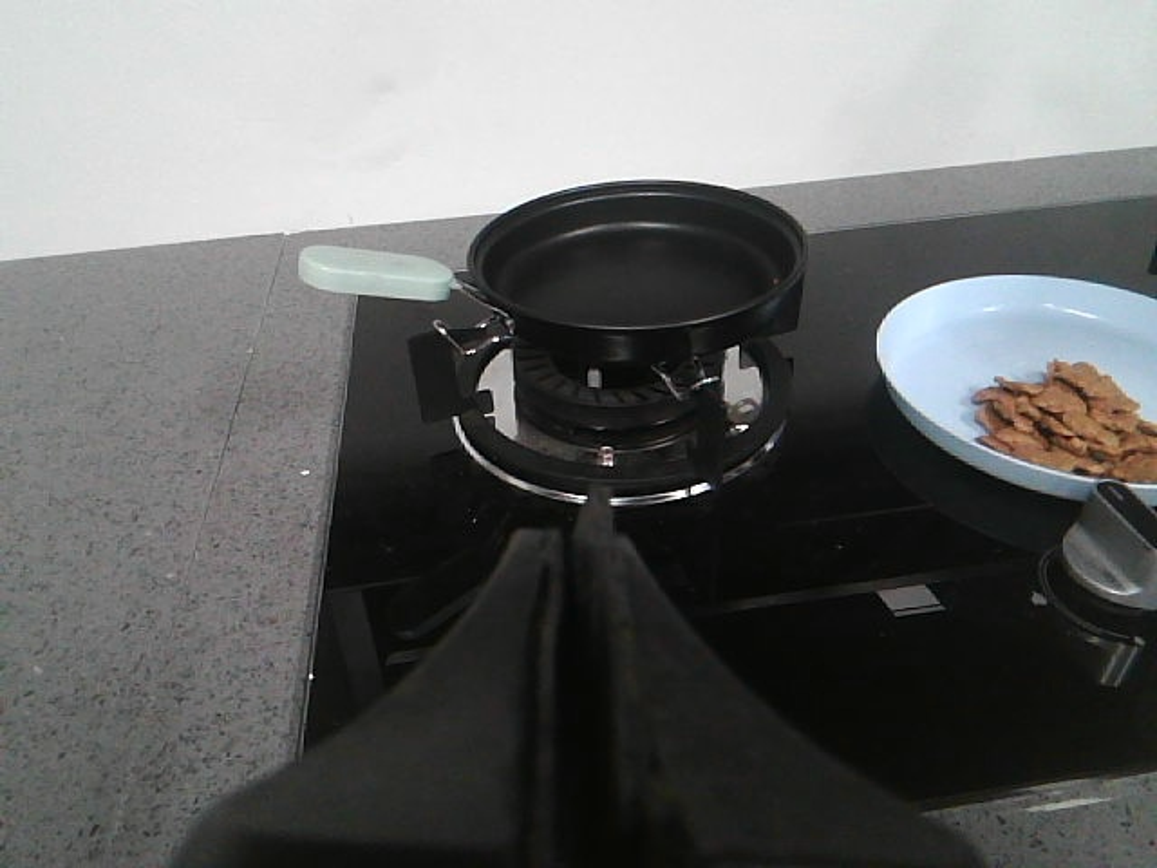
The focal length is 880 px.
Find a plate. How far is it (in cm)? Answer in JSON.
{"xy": [959, 344], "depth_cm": 49.5}
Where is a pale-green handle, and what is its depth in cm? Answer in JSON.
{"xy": [371, 272], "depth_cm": 37.1}
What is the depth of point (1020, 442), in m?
0.416
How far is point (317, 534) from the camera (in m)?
0.410
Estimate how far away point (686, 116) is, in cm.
68.2
